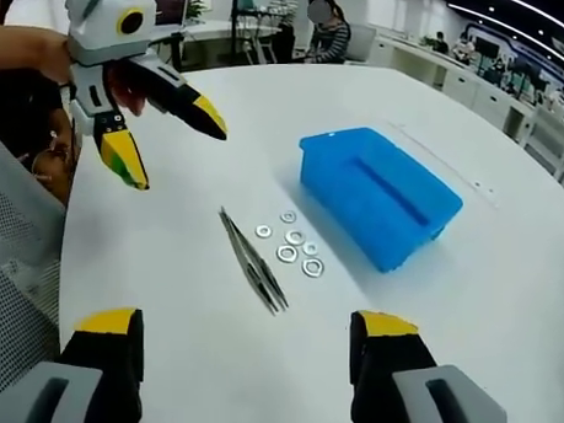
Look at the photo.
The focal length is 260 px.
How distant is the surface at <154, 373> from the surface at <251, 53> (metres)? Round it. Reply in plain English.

The distance of the surface at <251, 53> from the surface at <154, 373> is about 2.47 metres.

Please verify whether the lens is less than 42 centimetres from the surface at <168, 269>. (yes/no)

yes

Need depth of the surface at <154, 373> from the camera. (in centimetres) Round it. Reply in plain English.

The surface at <154, 373> has a depth from the camera of 14 centimetres.

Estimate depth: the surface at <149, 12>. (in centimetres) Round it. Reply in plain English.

Looking through the camera, the surface at <149, 12> is about 15 centimetres away.

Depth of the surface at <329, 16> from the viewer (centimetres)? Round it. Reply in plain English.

In camera coordinates, the surface at <329, 16> has a depth of 156 centimetres.

